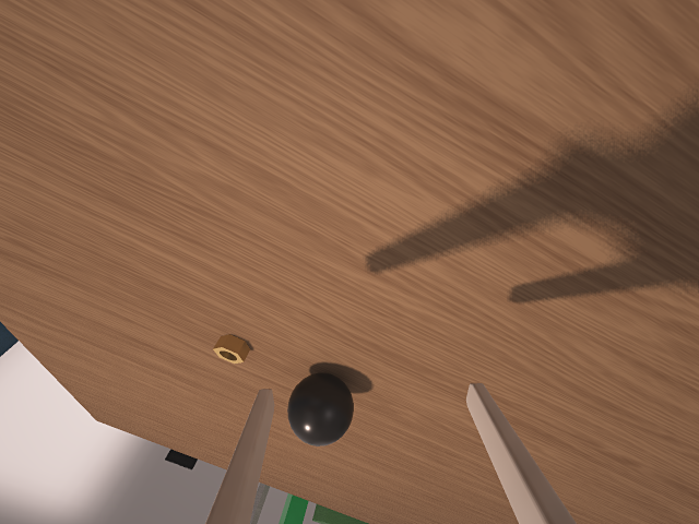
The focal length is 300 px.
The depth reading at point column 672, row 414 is 144mm.
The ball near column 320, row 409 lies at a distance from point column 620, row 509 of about 287mm.
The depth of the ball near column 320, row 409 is 176mm.
